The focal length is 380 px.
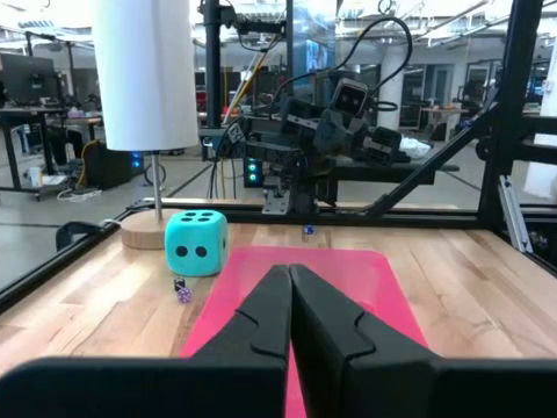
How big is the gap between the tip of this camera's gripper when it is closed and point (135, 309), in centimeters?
39.7

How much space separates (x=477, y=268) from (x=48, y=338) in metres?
0.581

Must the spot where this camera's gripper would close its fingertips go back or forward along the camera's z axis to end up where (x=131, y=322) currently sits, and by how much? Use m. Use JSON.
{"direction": "forward", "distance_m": 0.314}

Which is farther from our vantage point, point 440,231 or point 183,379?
point 440,231

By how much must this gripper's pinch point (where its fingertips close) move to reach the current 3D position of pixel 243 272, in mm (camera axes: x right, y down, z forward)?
(-48, 60, 362)

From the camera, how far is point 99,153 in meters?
4.305

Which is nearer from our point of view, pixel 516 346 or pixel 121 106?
pixel 516 346

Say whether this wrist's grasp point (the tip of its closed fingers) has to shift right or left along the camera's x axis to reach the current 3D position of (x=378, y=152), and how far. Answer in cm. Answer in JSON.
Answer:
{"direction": "right", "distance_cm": 15.5}

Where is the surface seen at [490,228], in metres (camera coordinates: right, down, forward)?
(0.402, 0.037, 0.738)

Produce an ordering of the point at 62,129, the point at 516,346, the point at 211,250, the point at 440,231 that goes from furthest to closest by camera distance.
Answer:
the point at 62,129 > the point at 440,231 > the point at 211,250 > the point at 516,346

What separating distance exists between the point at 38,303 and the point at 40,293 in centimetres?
3.0

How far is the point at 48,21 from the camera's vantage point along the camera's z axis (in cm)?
487.4

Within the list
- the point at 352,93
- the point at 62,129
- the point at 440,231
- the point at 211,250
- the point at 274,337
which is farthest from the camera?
the point at 62,129

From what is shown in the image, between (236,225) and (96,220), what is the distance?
3.175m

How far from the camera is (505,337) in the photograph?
1.360 feet

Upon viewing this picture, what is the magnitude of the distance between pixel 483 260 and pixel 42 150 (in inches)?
198.55

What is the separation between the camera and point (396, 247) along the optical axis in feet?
2.151

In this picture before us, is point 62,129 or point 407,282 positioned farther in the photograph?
point 62,129

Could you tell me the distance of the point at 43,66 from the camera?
3.976 m

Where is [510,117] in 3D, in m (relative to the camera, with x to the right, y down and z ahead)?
(0.413, -0.163, 0.697)

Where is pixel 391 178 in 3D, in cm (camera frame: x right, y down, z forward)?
(32.4, -8.8, 110.8)

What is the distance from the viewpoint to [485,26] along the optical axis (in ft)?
15.173

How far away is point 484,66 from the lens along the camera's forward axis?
4720 millimetres

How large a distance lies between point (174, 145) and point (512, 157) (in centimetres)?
60.7

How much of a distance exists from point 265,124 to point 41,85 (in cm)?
429.2

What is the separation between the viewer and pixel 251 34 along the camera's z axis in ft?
4.543

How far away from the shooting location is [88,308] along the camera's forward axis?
449 millimetres
